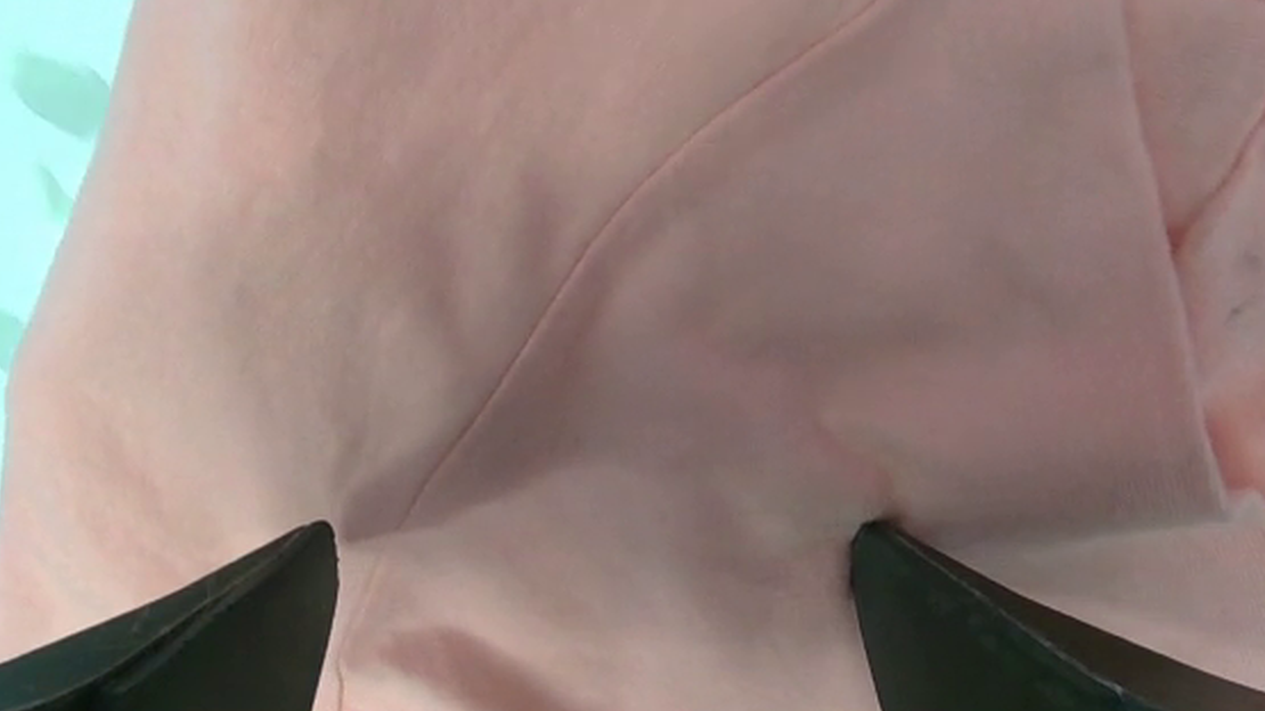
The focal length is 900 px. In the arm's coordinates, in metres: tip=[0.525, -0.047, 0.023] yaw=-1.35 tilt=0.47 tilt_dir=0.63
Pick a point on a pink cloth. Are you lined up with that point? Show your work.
Pink cloth: pixel (600, 235)
Going straight down, the gripper lands at: (593, 538)
Gap right in the image: about 0.001 m
Gap up in the image: about 0.050 m
Image right, in the arm's axes = (cos(yaw), sin(yaw)) = (cos(-1.35), sin(-1.35)) = (0.219, -0.976)
Image up, in the arm's axes = (-sin(yaw), cos(yaw)) = (0.976, 0.219)
Move = gap right * image right + gap up * image up = 0.001 * (0.219, -0.976) + 0.050 * (0.976, 0.219) = (0.049, 0.010) m
Target = tip + move = (0.525, -0.047) + (0.049, 0.010) = (0.574, -0.037) m
Distance to move = sqrt(0.049^2 + 0.010^2) = 0.050 m
Lined up (within 0.02 m)? 0.050 >= 0.02, so no
